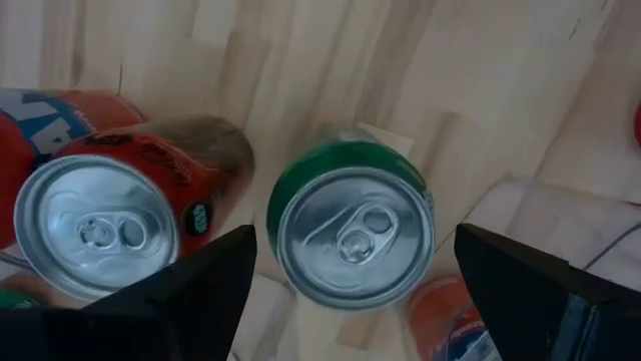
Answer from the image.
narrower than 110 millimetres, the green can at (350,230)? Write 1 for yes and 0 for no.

1

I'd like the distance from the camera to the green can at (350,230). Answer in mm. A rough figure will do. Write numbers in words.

One hundred ten millimetres.

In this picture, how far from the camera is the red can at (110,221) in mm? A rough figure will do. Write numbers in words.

One hundred eight millimetres.

